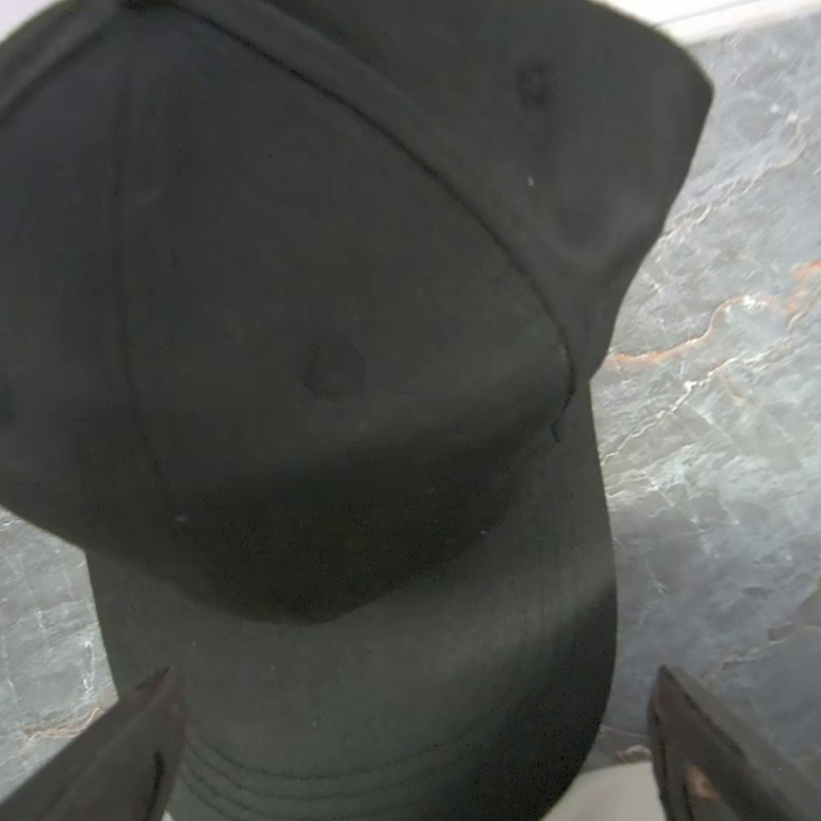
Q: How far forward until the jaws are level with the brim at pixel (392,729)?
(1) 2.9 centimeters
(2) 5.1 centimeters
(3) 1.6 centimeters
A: 1
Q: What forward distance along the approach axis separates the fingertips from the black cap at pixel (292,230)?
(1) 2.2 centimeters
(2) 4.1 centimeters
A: 1
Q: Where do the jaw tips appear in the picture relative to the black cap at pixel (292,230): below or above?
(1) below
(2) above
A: 1
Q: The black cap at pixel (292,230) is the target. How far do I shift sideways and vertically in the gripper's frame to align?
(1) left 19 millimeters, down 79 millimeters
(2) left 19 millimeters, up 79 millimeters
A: 2
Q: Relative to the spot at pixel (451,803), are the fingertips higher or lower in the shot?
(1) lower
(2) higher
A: 2
